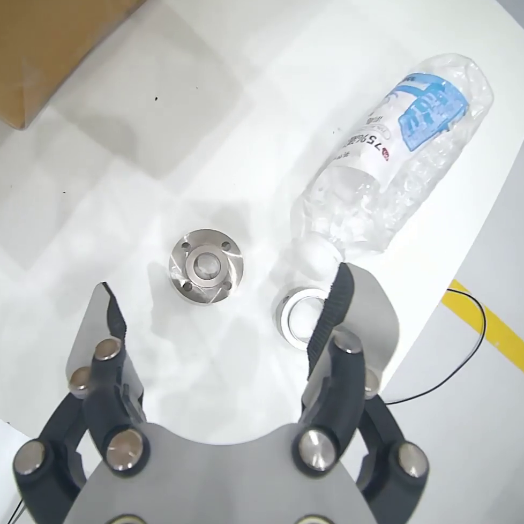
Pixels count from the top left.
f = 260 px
Which way should the wrist camera pan, right or left, to bring the box at (3, 40) to the middle of the image?
1: left
2: right
1
If an object sitting exactly at the photo's centre swapped places with the box at (3, 40), which way would that object move, right or left?
1: left
2: right
1
